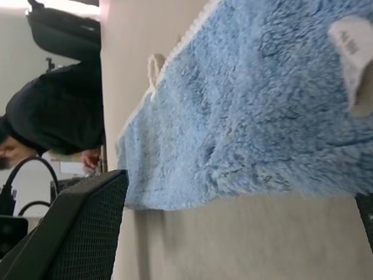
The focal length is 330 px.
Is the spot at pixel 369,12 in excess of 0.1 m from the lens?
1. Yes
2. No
2.
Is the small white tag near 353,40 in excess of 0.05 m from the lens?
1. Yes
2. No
1.
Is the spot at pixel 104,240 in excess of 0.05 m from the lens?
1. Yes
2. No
1.
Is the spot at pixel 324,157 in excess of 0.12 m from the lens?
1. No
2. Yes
1.
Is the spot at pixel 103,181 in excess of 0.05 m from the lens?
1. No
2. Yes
2.
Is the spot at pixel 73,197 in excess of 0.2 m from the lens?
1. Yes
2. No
2.
